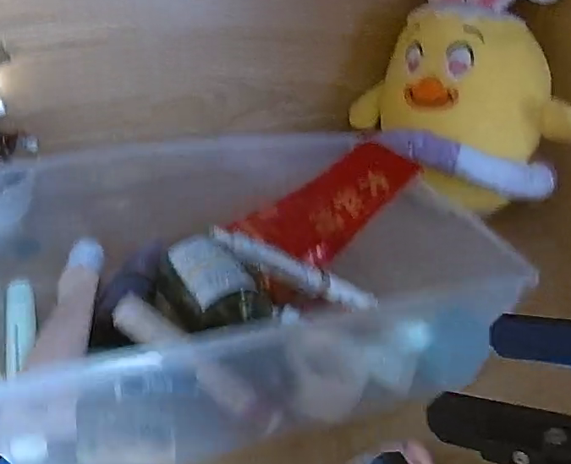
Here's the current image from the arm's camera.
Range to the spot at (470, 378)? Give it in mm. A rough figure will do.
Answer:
Approximately 265 mm.
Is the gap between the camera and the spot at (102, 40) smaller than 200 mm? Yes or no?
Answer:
No.
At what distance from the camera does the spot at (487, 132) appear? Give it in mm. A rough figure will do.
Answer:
Approximately 360 mm.
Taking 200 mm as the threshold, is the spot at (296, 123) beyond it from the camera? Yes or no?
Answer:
Yes.
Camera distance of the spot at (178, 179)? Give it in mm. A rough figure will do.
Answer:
Approximately 292 mm.
